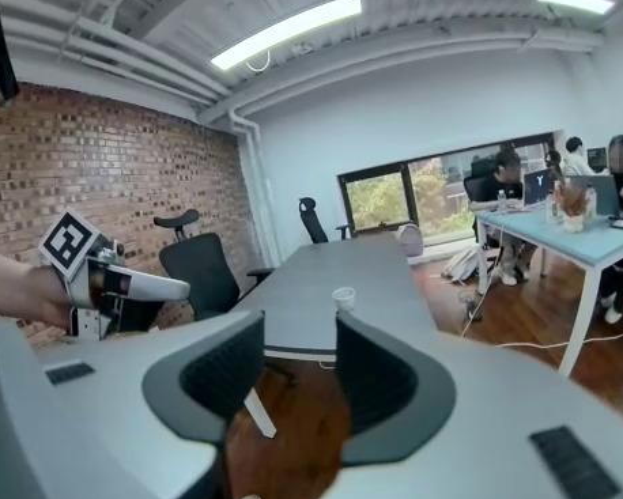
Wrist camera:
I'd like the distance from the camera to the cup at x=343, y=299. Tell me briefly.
Its depth is about 0.66 m.
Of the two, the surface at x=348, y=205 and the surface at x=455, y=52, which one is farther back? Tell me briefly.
It would be the surface at x=348, y=205.
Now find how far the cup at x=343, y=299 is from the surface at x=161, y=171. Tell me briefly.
It comes to 1.91 m.
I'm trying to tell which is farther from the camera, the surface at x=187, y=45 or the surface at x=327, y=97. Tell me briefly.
The surface at x=327, y=97 is more distant.
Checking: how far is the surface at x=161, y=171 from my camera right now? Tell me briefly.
Maybe 1.52 m.
